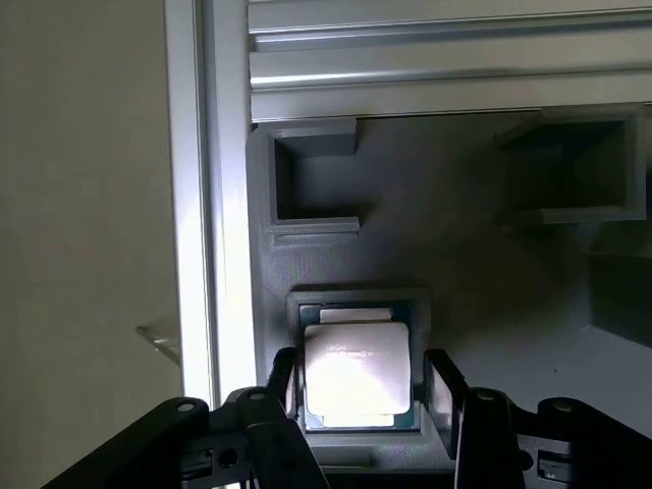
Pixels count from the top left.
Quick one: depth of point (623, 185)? 13.1 centimetres.
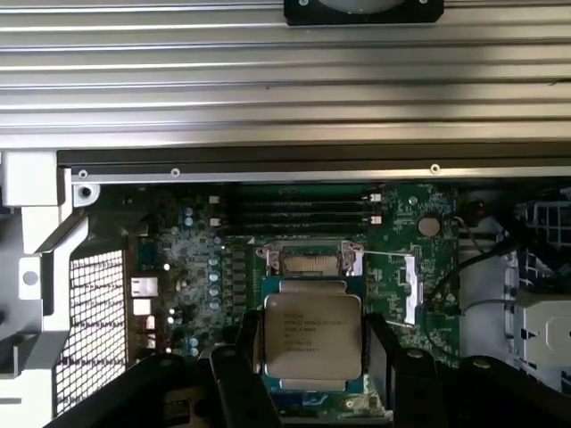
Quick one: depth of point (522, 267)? 33.0 centimetres.
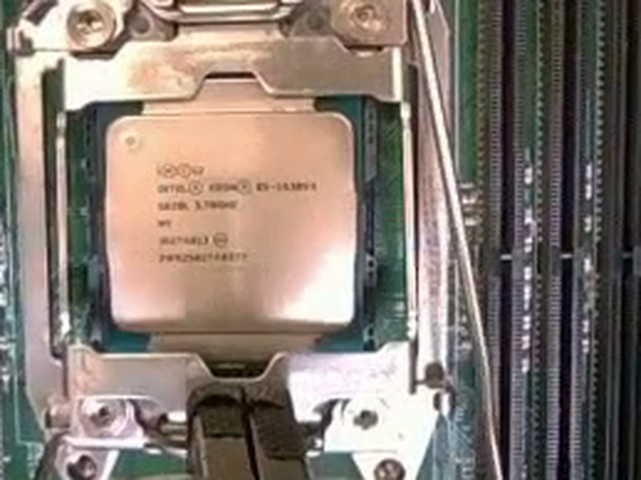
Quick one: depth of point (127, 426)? 17.6 centimetres.
